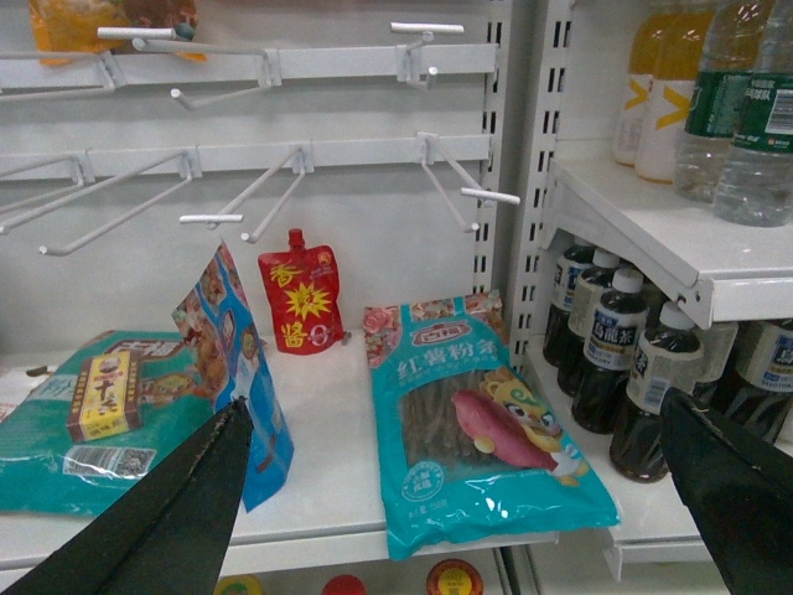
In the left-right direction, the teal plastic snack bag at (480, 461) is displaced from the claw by 0.062 meters to the right.
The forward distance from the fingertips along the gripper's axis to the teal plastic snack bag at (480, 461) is 0.250 meters.
